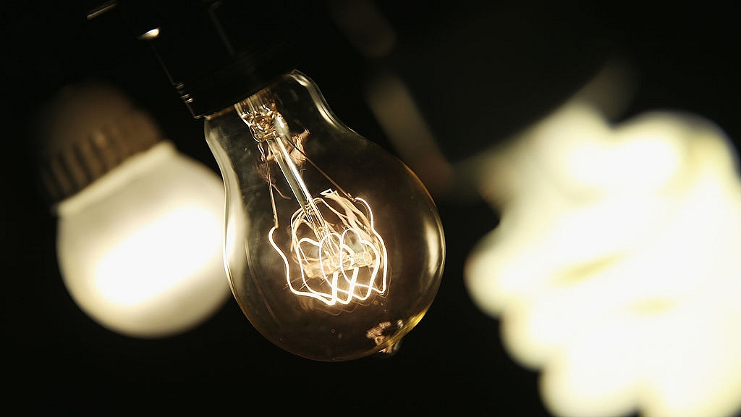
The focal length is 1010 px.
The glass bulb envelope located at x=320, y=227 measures 6 centimeters across.
